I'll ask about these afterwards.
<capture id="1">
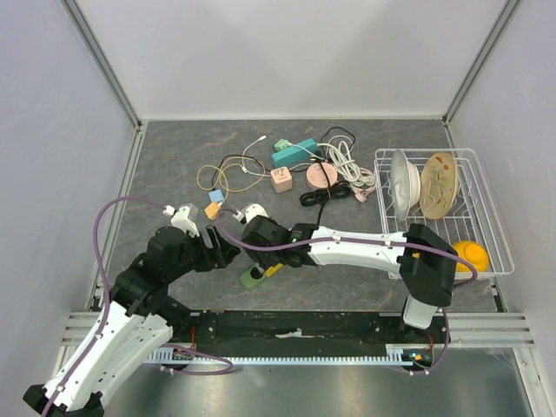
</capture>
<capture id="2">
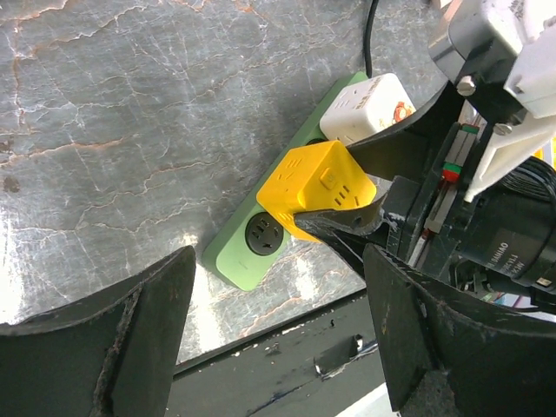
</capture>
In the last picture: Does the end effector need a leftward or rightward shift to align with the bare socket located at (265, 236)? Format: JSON {"estimate": "left"}
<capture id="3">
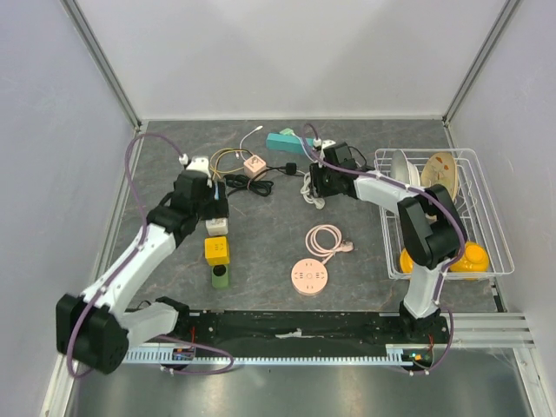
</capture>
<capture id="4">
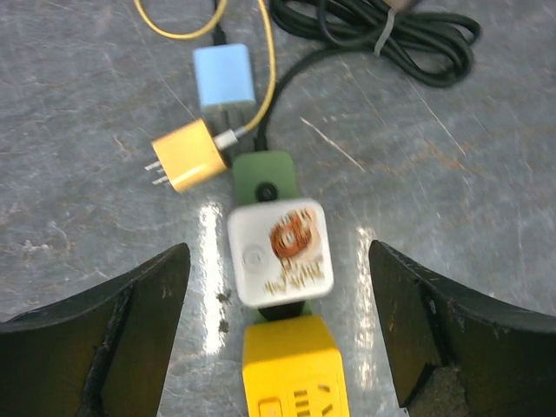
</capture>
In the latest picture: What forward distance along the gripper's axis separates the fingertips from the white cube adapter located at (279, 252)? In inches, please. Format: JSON {"estimate_in": 0.9}
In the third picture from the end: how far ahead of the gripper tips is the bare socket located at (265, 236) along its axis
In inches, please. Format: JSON {"estimate_in": 3.3}
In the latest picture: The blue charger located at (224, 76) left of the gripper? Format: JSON {"estimate": true}
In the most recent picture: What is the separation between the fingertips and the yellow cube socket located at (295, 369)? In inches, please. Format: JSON {"estimate_in": 3.5}
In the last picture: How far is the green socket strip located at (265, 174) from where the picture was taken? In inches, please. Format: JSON {"estimate_in": 9.9}
